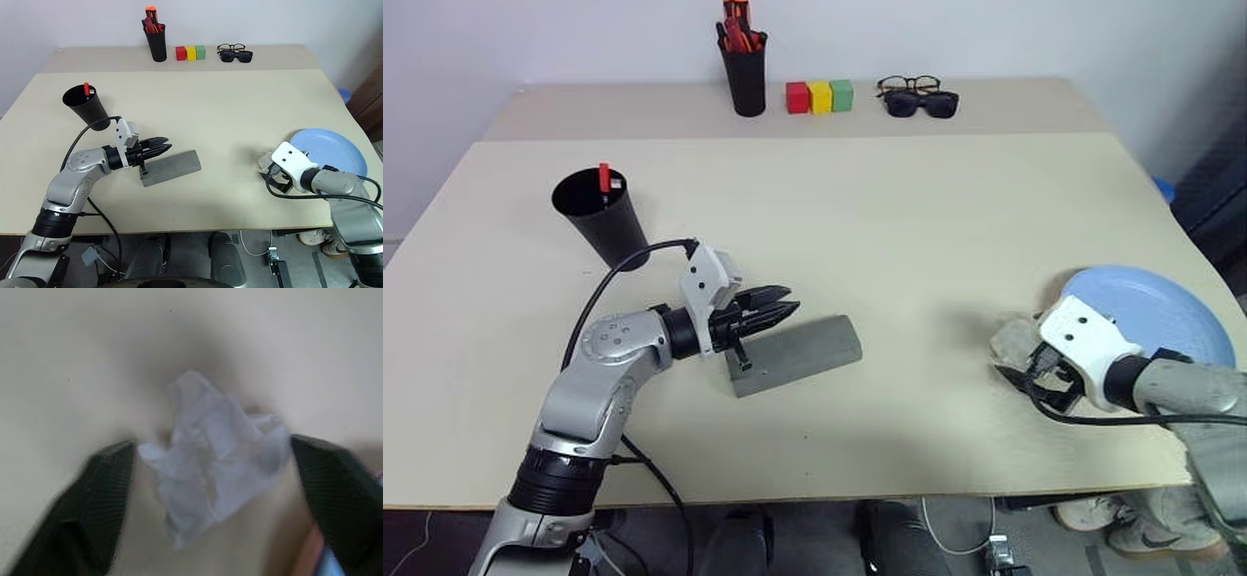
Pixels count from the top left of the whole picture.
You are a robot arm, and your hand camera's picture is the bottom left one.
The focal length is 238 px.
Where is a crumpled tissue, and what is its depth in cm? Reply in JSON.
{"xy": [212, 468], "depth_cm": 9.1}
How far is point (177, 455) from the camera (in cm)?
9.4
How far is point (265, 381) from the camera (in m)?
0.129
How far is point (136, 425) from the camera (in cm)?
10.4
